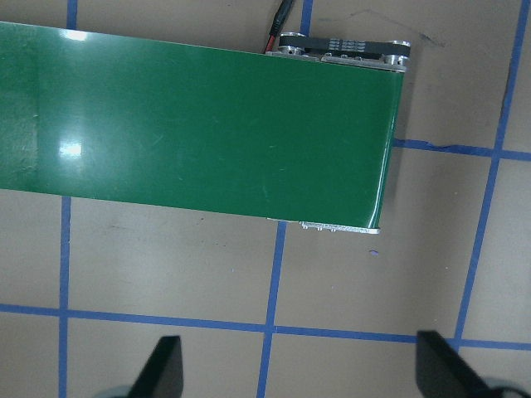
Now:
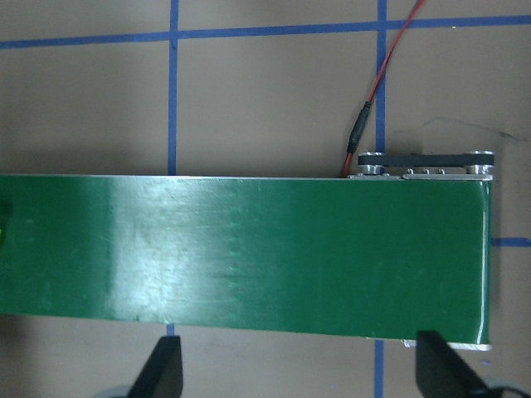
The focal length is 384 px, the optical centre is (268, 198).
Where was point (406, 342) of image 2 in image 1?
[304, 223]
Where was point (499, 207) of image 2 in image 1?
[408, 110]
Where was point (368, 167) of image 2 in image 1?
[289, 48]
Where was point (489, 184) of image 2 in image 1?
[401, 76]
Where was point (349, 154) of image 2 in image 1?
[272, 37]
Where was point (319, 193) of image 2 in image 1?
[235, 65]
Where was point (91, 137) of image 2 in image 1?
out of view
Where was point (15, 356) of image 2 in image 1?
out of view
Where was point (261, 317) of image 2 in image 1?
[164, 192]
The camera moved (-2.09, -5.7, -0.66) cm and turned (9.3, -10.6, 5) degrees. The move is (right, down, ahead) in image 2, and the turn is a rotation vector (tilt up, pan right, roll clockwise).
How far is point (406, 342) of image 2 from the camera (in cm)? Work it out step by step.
In image 1: (304, 223)
Lens distortion: small
Corrected for the turn = (304, 223) rotated by (-9.3, 10.6, -5) degrees = (385, 282)
Shift in y = 282 - 342 = -60 px
Pixels from centre = 282 - 198 = 84 px
Depth = (focal length * move down - pixels from centre * move ahead) / shift = (384 * (-5.7) - 84 * (-0.66)) / (-60) = (-2188.8 - (-55.44)) / (-60) = -2133.36 / (-60) = 35.6 cm
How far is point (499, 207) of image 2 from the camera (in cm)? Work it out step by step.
In image 1: (408, 110)
Lens distortion: small
Corrected for the turn = (408, 110) rotated by (-9.3, 10.6, -5) degrees = (484, 153)
Shift in y = 153 - 207 = -54 px
Pixels from centre = 153 - 198 = -45 px
Depth = (focal length * move down - pixels from centre * move ahead) / shift = (384 * (-5.7) - (-45) * (-0.66)) / (-54) = (-2188.8 - 29.7) / (-54) = -2218.5 / (-54) = 41.1 cm
